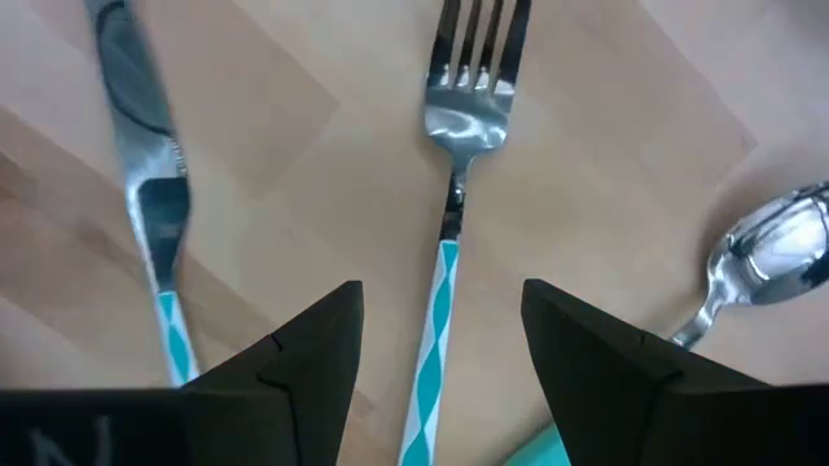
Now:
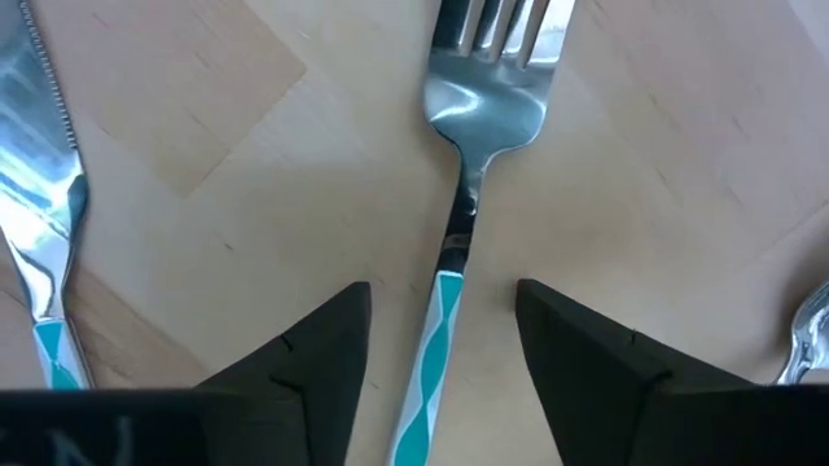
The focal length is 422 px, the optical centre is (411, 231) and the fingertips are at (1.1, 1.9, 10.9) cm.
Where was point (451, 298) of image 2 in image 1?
[451, 260]
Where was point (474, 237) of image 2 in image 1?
[464, 214]
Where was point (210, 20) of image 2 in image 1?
[275, 76]
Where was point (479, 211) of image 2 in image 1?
[467, 196]
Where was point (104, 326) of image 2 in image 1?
[201, 299]
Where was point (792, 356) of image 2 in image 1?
[708, 297]
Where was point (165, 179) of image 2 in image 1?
[246, 186]
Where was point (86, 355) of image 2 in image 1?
[189, 320]
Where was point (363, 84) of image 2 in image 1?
[381, 112]
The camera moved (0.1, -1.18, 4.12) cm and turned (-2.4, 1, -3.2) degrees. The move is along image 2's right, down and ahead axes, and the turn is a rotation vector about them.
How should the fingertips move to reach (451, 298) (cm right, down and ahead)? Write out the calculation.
In image 1: (451, 260)
Lens distortion: small
Without the rotation = (451, 260) rotated by (2.4, -1, 3.2) degrees = (442, 244)
Parallax in y = 244 - 298 = -54 px
Pixels from centre = 244 - 231 = 13 px
Depth = (focal length × move down - pixels from centre × move ahead) / parallax = (422 × (-1.18) - 13 × 4.12) / (-54) = (-497.96 - 53.56) / (-54) = -551.52 / (-54) = 10.2 cm
Right of the camera = (x - centre x) × depth / focal length = (451 - 411) × 10.2 / 422 = 1.0 cm
Down from the camera = (y - centre y) × depth / focal length = (298 - 231) × 10.2 / 422 = 1.6 cm
Offset = (right, down, depth) - fingertips = (1.0, 1.6, 10.2) - (1.1, 1.9, 10.9) = (-0.1, -0.3, -0.7) cm
Would closing now pinch that exact spot? yes
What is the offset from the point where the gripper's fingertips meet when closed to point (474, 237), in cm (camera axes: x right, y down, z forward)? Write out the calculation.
In image 1: (464, 214)
Lens distortion: small
Without the rotation = (464, 214) rotated by (2.4, -1, 3.2) degrees = (458, 199)
Parallax in y = 199 - 237 = -38 px
Pixels from centre = 199 - 231 = -32 px
Depth = (focal length × move down - pixels from centre × move ahead) / parallax = (422 × (-1.18) - (-32) × 4.12) / (-38) = (-497.96 - (-131.84)) / (-38) = -366.12 / (-38) = 9.6 cm
Right of the camera = (x - centre x) × depth / focal length = (474 - 411) × 9.6 / 422 = 1.4 cm
Down from the camera = (y - centre y) × depth / focal length = (237 - 231) × 9.6 / 422 = 0.1 cm
Offset = (right, down, depth) - fingertips = (1.4, 0.1, 9.6) - (1.1, 1.9, 10.9) = (0.3, -1.8, -1.3) cm
Would closing now pinch that exact spot? no
